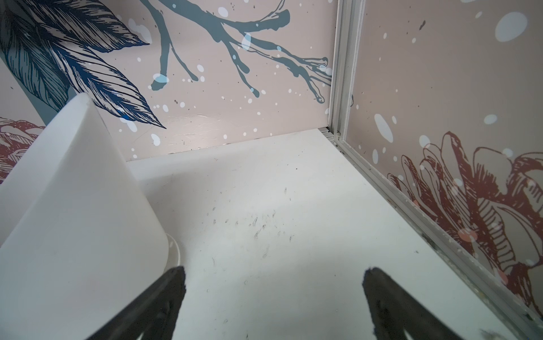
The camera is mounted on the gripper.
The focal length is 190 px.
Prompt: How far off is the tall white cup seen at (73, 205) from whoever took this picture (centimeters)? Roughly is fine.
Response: 13 cm

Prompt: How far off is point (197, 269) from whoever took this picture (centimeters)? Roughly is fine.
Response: 22 cm

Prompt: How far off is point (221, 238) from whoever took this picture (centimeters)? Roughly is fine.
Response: 25 cm

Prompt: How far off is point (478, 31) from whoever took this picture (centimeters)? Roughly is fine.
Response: 21 cm

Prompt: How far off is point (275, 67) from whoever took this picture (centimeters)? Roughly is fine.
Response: 45 cm

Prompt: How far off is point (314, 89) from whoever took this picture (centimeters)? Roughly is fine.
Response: 49 cm

